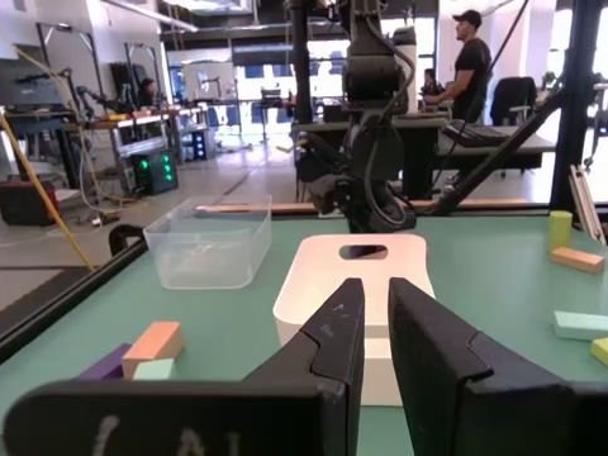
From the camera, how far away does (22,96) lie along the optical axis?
3.783 m

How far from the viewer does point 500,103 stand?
179.79 inches

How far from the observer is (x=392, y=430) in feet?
0.990

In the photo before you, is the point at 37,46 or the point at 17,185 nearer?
the point at 17,185

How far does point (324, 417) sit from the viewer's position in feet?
0.127

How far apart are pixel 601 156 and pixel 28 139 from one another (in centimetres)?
575.1

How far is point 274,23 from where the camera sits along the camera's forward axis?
4.623 meters

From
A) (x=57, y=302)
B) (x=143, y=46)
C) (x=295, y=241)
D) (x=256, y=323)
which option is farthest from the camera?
(x=143, y=46)

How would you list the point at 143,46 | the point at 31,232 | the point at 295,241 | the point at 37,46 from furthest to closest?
the point at 143,46 → the point at 37,46 → the point at 31,232 → the point at 295,241

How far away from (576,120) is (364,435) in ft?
2.107

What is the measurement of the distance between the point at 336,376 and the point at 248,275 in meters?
0.499

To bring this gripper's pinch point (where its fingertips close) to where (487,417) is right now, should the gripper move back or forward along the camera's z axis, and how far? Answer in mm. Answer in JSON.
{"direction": "back", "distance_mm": 59}

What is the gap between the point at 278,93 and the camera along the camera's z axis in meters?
4.560

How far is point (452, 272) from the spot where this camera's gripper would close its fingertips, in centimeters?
46.7

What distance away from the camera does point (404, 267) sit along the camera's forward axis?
0.471 metres

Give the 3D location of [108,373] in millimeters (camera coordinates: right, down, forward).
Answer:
(-173, 129, 376)

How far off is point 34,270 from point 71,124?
1.533m

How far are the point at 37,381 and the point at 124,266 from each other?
257 mm

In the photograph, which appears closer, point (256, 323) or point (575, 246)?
point (256, 323)

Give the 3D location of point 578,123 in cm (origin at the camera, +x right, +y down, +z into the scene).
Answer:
(46.5, -17.7, 65.6)

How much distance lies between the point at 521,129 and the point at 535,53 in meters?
4.495

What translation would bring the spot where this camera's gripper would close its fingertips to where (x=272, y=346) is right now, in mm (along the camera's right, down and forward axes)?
(-50, 101, 313)

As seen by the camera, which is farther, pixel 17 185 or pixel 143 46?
pixel 143 46

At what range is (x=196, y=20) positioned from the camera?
15.429 feet

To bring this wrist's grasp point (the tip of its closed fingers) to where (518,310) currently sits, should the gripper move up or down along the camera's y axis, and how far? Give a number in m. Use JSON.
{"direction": "down", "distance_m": 0.073}

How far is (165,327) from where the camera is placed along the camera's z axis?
1.365ft

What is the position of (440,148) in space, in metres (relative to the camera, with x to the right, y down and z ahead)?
(0.401, -0.232, 1.178)
